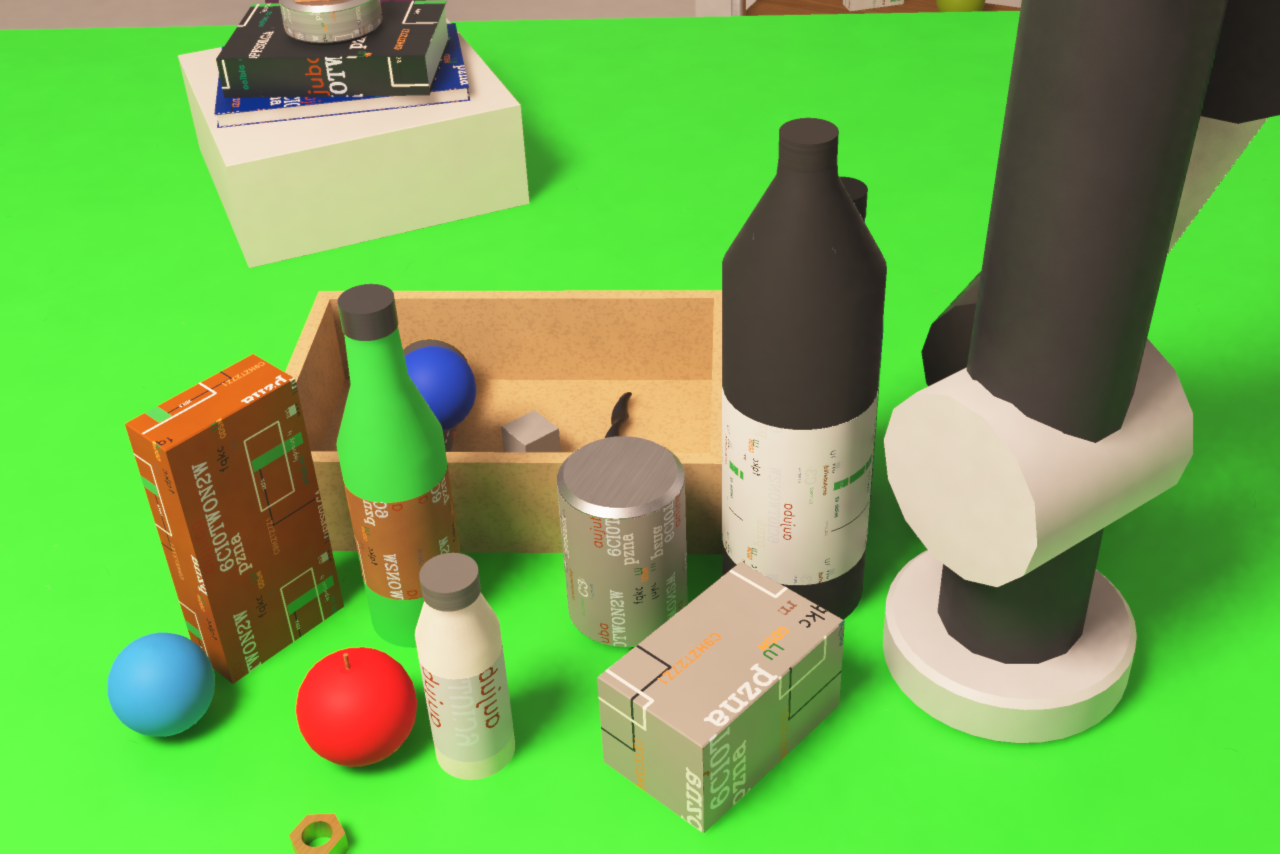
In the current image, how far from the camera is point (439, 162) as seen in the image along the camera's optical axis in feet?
4.215

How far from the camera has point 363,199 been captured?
1.276 meters

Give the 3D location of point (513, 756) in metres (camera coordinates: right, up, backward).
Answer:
(-0.071, -0.184, -0.835)

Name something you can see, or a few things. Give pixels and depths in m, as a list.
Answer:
- book (340, 67): 1.262 m
- bottle (801, 377): 0.789 m

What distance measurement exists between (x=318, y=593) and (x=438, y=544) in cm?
9.7

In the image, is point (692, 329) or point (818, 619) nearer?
point (818, 619)

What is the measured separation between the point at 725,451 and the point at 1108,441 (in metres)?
0.219

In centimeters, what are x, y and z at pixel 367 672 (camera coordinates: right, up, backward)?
(-14.8, -13.3, -80.9)

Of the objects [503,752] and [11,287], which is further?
[11,287]

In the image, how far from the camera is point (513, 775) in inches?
32.45

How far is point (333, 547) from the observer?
976 millimetres

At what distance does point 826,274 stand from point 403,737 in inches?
13.39

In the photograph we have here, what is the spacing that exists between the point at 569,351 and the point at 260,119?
14.96 inches

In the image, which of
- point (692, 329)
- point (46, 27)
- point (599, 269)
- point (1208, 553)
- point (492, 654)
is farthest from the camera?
point (46, 27)

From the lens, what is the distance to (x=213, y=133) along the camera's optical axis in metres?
1.259

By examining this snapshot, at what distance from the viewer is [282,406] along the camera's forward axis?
829 mm

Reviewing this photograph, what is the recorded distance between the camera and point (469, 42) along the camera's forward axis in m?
1.641

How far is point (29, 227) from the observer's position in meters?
1.342
